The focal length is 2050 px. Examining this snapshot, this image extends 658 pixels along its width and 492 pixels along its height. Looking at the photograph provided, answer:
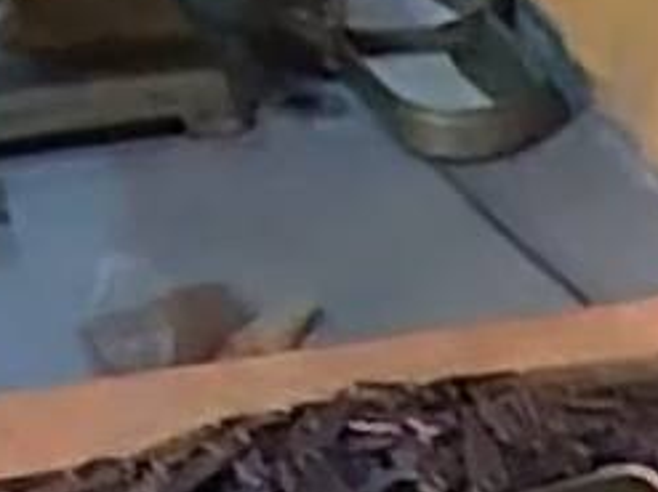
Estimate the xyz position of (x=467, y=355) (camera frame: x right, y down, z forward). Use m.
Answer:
(0.048, 0.038, 0.713)

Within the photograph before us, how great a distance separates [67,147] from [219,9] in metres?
0.280

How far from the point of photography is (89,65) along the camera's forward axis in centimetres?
277.2

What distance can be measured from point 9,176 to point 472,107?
0.675 m

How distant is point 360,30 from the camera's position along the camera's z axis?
9.756 ft

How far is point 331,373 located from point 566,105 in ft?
7.116

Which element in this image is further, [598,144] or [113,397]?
[598,144]

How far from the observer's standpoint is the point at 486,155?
280.2cm

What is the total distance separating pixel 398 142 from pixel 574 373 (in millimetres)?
2075

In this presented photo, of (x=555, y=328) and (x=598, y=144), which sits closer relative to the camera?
(x=555, y=328)

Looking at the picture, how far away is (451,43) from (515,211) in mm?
285

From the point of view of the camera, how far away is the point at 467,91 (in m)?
2.903

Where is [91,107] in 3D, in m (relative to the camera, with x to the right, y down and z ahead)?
(-0.319, -0.186, 2.780)

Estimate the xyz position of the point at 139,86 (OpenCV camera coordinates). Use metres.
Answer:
(-0.255, -0.215, 2.781)

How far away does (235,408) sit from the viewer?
69.4 cm

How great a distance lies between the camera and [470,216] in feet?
9.145

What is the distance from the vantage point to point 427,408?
69.1cm

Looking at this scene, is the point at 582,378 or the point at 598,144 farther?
the point at 598,144

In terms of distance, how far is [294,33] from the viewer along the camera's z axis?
2.872 meters

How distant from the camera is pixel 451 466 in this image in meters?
0.661

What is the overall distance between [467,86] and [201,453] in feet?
7.399
